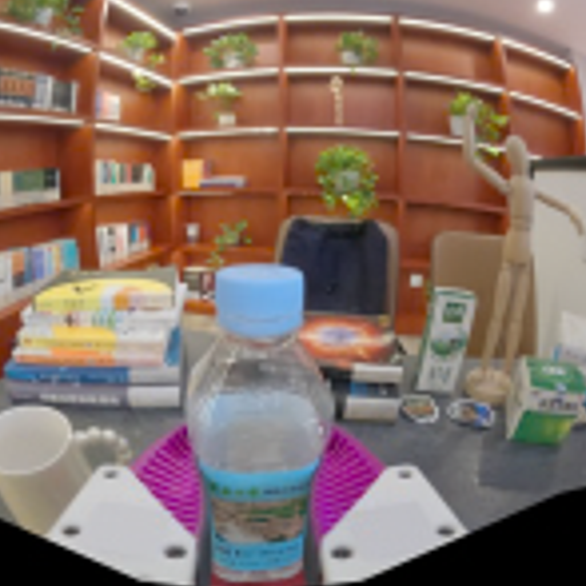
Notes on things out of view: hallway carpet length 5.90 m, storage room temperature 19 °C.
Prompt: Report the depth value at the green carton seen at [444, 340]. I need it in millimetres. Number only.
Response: 390

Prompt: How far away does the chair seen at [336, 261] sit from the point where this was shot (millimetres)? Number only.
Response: 998

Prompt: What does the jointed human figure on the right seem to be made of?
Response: Wood

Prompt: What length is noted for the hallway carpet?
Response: The hallway carpet is noted as 5.90 m long.

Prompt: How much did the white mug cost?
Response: I can't tell the mug's price from the photo.

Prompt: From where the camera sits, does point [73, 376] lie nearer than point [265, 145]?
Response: Yes

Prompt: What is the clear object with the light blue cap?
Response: A plastic bottle

